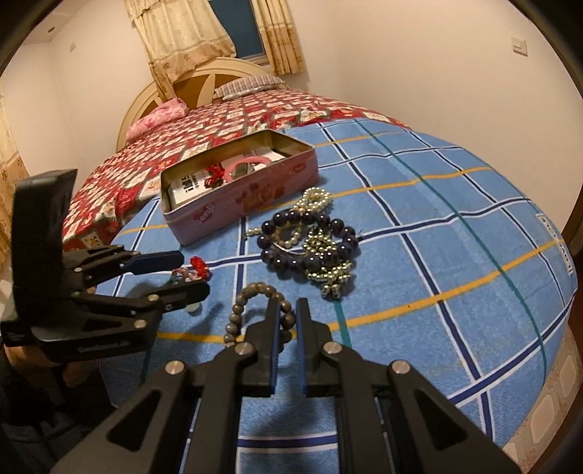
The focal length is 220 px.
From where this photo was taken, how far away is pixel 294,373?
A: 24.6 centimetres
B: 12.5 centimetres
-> B
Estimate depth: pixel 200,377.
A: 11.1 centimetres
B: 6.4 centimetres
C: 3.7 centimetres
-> B
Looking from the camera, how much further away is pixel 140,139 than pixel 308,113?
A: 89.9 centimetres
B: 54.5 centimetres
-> A
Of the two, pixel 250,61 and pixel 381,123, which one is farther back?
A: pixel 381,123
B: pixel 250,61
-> B
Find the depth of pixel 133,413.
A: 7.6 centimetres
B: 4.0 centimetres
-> B
